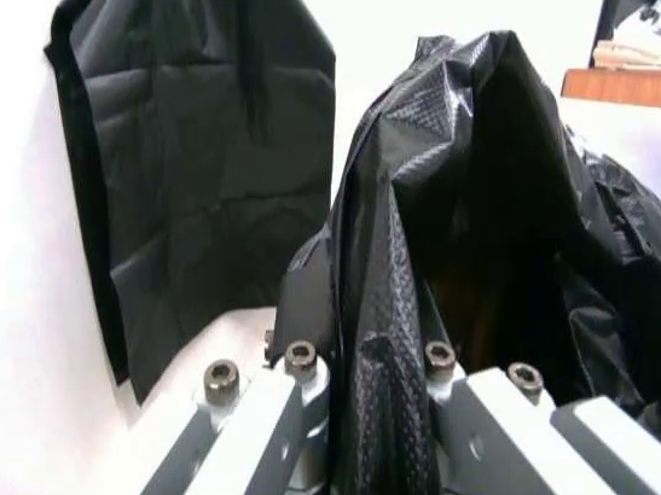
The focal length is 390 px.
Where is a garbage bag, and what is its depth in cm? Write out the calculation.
Pixel: (197, 93)
Edges: (75, 195), (331, 145)
Span in pixels = sqrt((331 - 75)^2 + (195 - 145)^2) = 261 px
Actual span ≈ 28.5 cm
Distance = focal length * actual span / span in pixels = 390 * 28.5 / 261 = 42.6 cm
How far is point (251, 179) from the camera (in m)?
0.471
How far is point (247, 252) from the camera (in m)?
0.492
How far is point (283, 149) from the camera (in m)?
0.475
